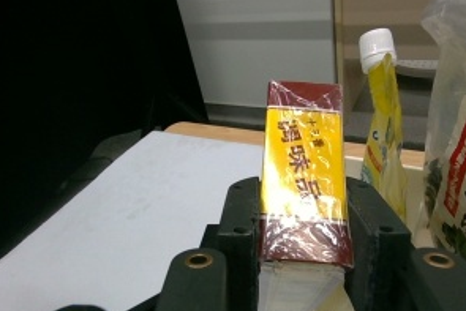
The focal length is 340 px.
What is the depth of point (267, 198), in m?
0.091
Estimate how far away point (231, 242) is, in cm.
7.5
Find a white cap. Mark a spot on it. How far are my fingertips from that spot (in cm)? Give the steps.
Where the fingertips would meet: at (294, 209), depth ≈ 11.2 cm
White cap: at (376, 41), depth ≈ 19.9 cm
Forward = object depth - fingertip depth = 19.9 - 11.2 = 8.7 cm
Right of the fingertips ≈ 5.5 cm
Down from the fingertips ≈ -9.1 cm
Distance = √(forward² + right² + down²) = √(8.7² + 5.5² + (-9.1)²) = 13.7 cm
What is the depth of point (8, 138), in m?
1.201
